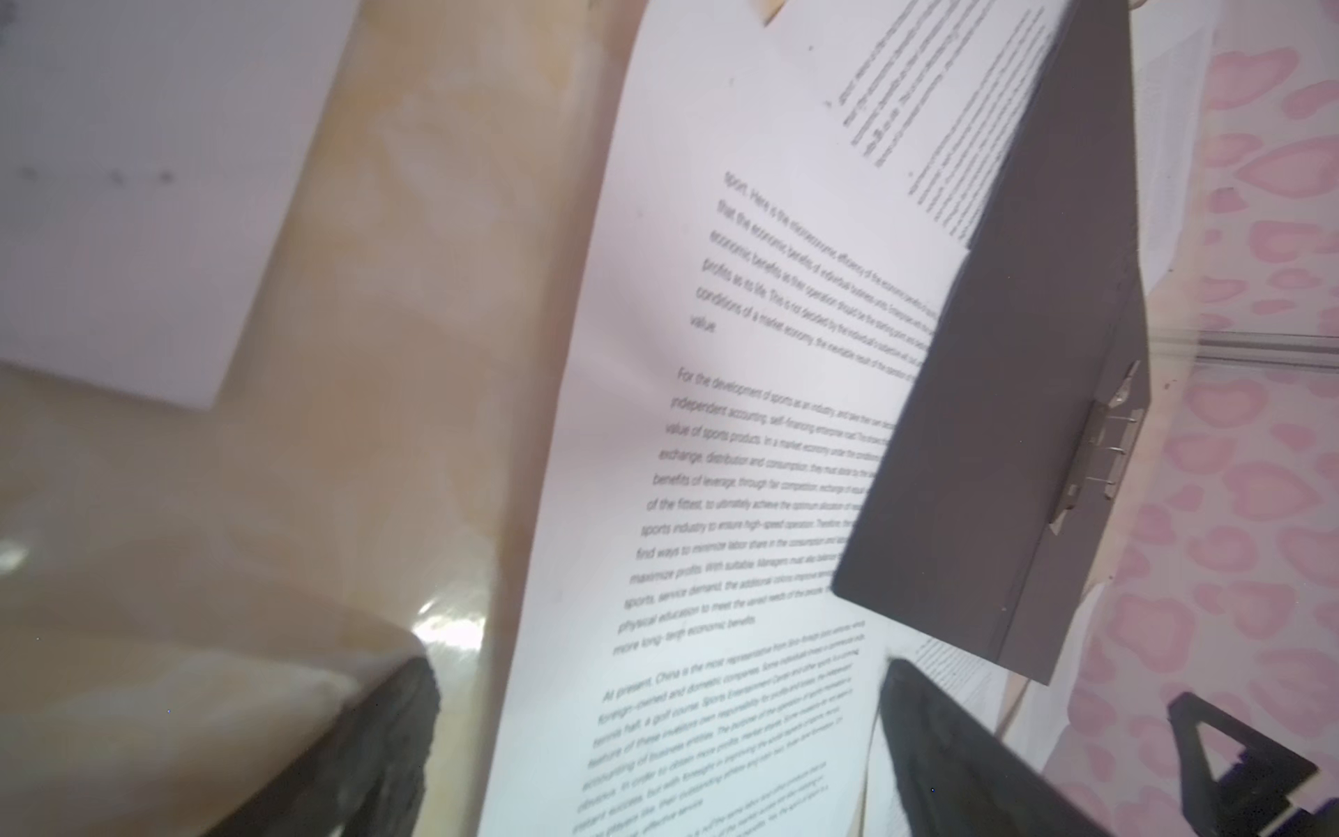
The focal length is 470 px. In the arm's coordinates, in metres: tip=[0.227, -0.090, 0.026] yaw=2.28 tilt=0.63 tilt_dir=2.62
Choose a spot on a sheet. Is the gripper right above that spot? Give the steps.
Sheet: pixel (699, 672)
Going straight down, the gripper lands at: (585, 612)
Error right in the picture ≈ 0.040 m
Error up in the picture ≈ -0.038 m
Picture right, in the arm's axes = (cos(yaw), sin(yaw)) = (cos(2.28), sin(2.28)) = (-0.651, 0.759)
Picture up, in the arm's axes = (-sin(yaw), cos(yaw)) = (-0.759, -0.651)
Move = error right × picture right + error up × picture up = 0.040 × (-0.651, 0.759) + (-0.038) × (-0.759, -0.651) = (0.003, 0.055) m
Target = tip + move = (0.227, -0.090) + (0.003, 0.055) = (0.230, -0.035) m
Length of the move = √(0.003² + 0.055²) = 0.055 m
Lined up (within 0.02 m)? 0.055 ≥ 0.02, so no
